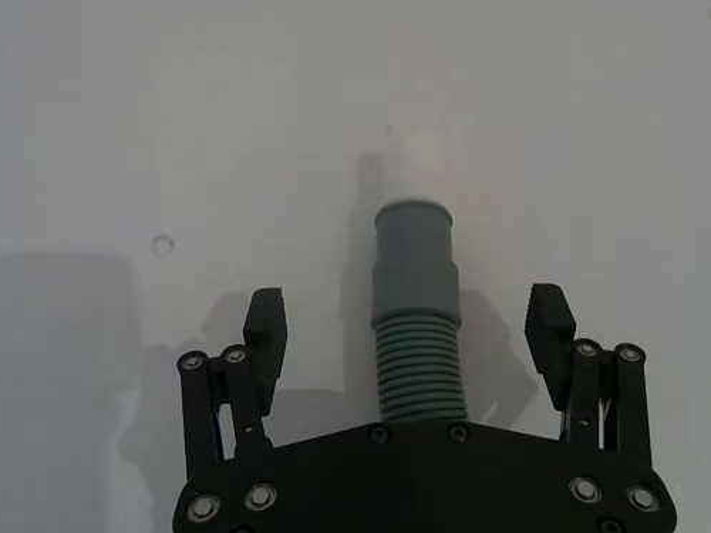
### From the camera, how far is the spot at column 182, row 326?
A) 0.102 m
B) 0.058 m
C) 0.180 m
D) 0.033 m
C

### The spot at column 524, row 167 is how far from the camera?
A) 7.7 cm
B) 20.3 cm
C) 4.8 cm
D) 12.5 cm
B

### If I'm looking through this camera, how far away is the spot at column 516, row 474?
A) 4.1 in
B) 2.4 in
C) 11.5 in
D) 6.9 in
A

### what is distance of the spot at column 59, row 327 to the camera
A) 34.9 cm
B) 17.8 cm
B

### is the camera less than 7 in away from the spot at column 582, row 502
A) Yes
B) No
A

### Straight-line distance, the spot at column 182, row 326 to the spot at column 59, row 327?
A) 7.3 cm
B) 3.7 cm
B

